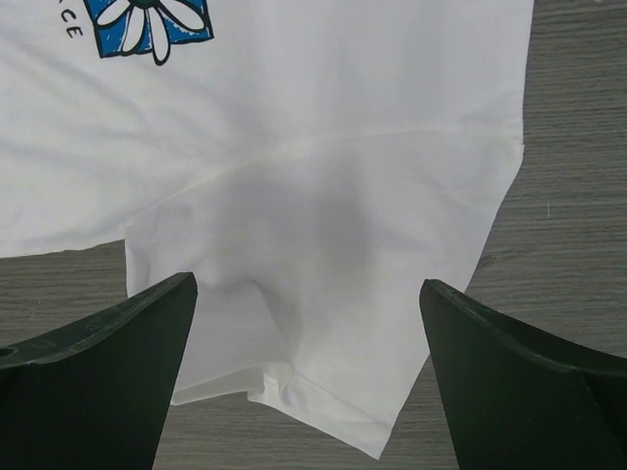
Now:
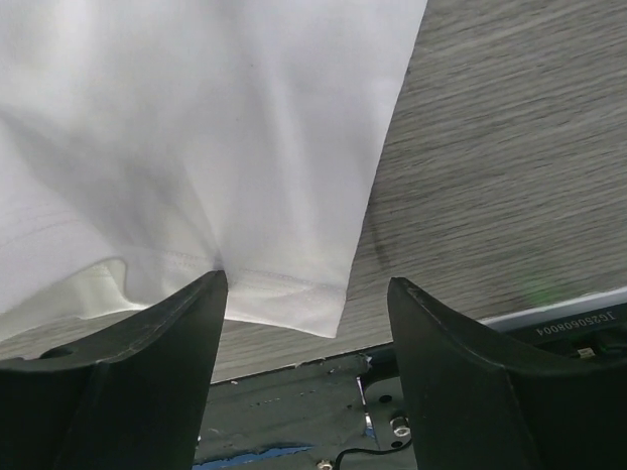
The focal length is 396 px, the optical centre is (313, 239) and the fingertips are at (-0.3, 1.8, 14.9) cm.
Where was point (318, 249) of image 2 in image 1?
[376, 394]
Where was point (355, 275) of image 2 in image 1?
[399, 421]
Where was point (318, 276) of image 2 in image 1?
[376, 415]
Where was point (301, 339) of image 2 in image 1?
[356, 458]
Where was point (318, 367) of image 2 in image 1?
out of view
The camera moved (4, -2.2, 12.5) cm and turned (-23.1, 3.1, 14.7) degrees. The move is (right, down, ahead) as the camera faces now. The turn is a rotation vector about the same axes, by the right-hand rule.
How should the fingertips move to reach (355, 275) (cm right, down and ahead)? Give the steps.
In image 1: (399, 421)
Lens distortion: small
With the camera's turn undone = (399, 421) rotated by (23.1, -3.1, -14.7) degrees = (391, 229)
Disparity in y = 229 − 275 = -46 px
Pixels from centre = 229 − 239 = -10 px
Depth = (focal length × move down − pixels from centre × move ahead) / disparity = (396 × (-2.2) − (-10) × 12.5) / (-46) = (-871.2 − (-125)) / (-46) = -746.2 / (-46) = 16.2 cm
Right of the camera = (x − centre x) × depth / focal length = (355 − 313) × 16.2 / 396 = 1.7 cm
Down from the camera = (y − centre y) × depth / focal length = (275 − 239) × 16.2 / 396 = 1.5 cm
Offset = (right, down, depth) − fingertips = (1.7, 1.5, 16.2) − (-0.3, 1.8, 14.9) = (2.0, -0.3, 1.3) cm
Between the fingers? maybe
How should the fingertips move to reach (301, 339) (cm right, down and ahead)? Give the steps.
In image 1: (356, 458)
Lens distortion: small
With the camera's turn undone = (356, 458) rotated by (23.1, -3.1, -14.7) degrees = (359, 268)
Disparity in y = 268 − 339 = -71 px
Pixels from centre = 268 − 239 = 29 px
Depth = (focal length × move down − pixels from centre × move ahead) / disparity = (396 × (-2.2) − 29 × 12.5) / (-71) = (-871.2 − 362.5) / (-71) = -1233.7 / (-71) = 17.4 cm
Right of the camera = (x − centre x) × depth / focal length = (301 − 313) × 17.4 / 396 = -0.5 cm
Down from the camera = (y − centre y) × depth / focal length = (339 − 239) × 17.4 / 396 = 4.4 cm
Offset = (right, down, depth) − fingertips = (-0.5, 4.4, 17.4) − (-0.3, 1.8, 14.9) = (-0.2, 2.6, 2.5) cm
Between the fingers? no
